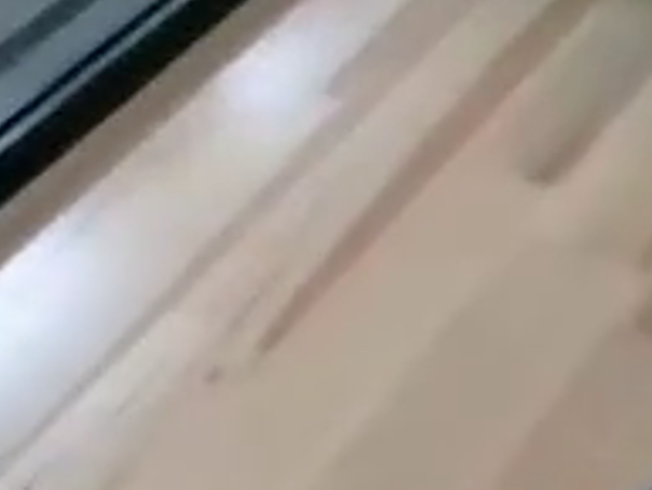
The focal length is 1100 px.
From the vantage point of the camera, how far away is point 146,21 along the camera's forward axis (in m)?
0.492

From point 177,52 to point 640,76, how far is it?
19.7 cm

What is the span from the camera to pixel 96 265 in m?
0.414

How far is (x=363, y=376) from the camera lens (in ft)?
1.166

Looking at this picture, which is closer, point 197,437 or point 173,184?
point 197,437

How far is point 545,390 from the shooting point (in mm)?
340

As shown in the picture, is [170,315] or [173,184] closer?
[170,315]

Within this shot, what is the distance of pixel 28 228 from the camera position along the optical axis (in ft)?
1.424

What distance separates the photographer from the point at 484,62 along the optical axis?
0.462 metres

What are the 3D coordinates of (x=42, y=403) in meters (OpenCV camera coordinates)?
(-0.095, 0.054, 0.371)

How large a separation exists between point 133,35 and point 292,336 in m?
0.179

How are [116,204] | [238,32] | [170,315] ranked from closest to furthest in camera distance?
[170,315]
[116,204]
[238,32]

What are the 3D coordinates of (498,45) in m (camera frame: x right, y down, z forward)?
(0.073, -0.082, 0.468)

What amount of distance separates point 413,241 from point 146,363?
0.338 feet

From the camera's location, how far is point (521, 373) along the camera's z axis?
0.346 metres

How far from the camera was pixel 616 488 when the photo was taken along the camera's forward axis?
31.1 cm

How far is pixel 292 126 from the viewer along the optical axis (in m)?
0.451

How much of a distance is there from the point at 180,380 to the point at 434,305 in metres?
0.089

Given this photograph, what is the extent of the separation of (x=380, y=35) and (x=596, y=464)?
23.4 cm

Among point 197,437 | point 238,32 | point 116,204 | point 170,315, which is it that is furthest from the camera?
point 238,32

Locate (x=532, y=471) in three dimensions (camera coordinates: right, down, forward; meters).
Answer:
(0.062, 0.068, 0.319)

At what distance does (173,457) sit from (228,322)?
5.6 centimetres

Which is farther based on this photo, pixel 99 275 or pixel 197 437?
pixel 99 275
